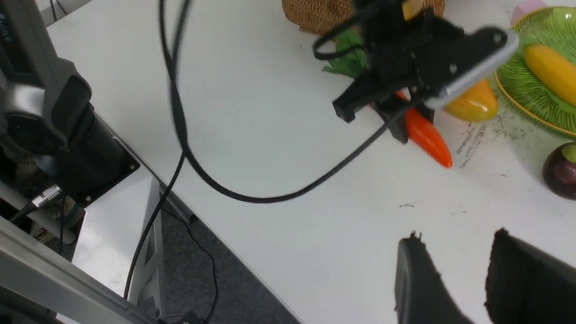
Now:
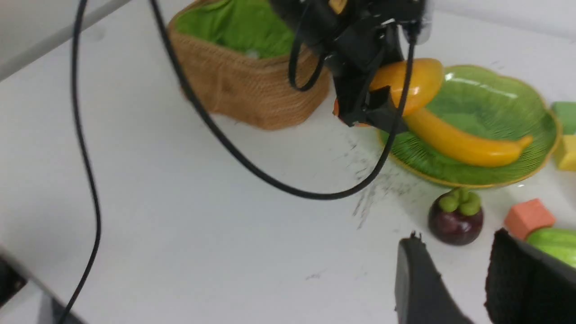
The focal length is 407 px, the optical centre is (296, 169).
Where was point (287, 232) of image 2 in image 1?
[383, 161]
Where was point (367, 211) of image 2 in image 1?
[473, 152]
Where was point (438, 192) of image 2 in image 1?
[558, 141]
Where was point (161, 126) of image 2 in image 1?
[264, 42]
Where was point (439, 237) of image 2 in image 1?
[555, 189]
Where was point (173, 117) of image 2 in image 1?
[277, 34]
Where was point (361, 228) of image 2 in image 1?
[464, 168]
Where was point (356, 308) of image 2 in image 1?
[448, 244]
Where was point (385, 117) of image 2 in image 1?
moved
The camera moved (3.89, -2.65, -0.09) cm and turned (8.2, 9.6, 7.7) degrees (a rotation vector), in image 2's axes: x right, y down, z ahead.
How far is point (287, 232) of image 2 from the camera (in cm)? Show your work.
Same point in image 1: (383, 161)
Lens distortion: small
Corrected for the turn = (383, 161) rotated by (-8.2, -9.6, -7.7) degrees = (316, 212)
Shift in x = 316 - 287 = 29 px
Pixels from centre = 316 - 296 = 20 px
Depth = (focal length * move right - pixels from centre * move ahead) / shift = (407 * 3.89 - 20 * (-0.09)) / 29 = (1583.23 - (-1.8)) / 29 = 1585.03 / 29 = 54.7 cm
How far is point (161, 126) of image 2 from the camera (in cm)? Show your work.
Same point in image 1: (264, 42)
Lens distortion: small
Corrected for the turn = (264, 42) rotated by (-8.2, -9.6, -7.7) degrees = (183, 111)
Shift in x = 183 - 161 = 22 px
Pixels from centre = 183 - 296 = -113 px
Depth = (focal length * move right - pixels from centre * move ahead) / shift = (407 * 3.89 - (-113) * (-0.09)) / 22 = (1583.23 - 10.17) / 22 = 1573.06 / 22 = 71.5 cm
